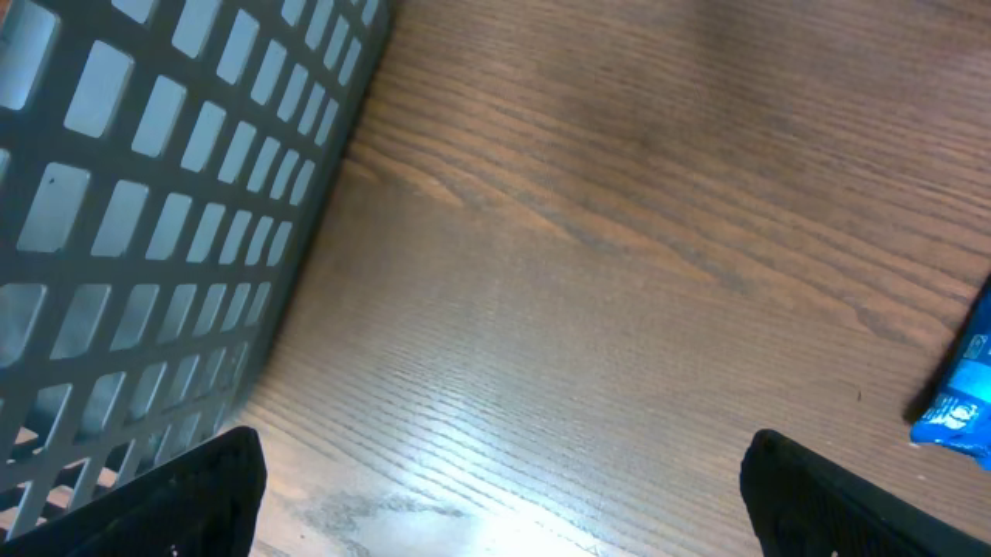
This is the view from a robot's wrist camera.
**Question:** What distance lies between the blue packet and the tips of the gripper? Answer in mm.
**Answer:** 299

